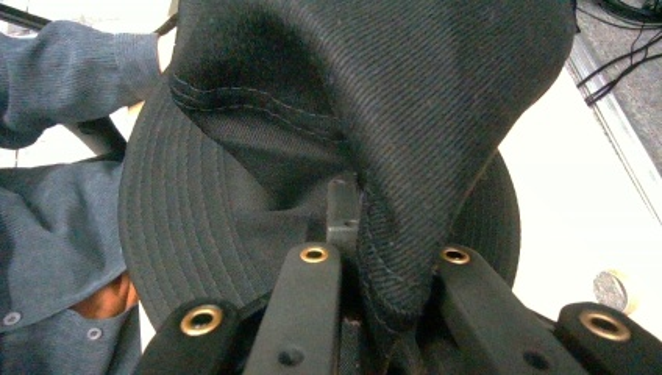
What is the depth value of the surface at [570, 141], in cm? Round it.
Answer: It's 45 centimeters away.
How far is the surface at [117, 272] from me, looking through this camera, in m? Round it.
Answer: The camera is 0.40 meters from the surface at [117, 272].
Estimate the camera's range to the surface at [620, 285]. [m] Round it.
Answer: Approximately 0.39 meters.
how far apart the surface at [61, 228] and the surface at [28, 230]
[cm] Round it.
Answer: ~3 centimeters
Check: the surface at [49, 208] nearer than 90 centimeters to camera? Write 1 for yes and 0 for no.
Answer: 1
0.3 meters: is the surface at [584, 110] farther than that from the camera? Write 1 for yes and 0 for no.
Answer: 1
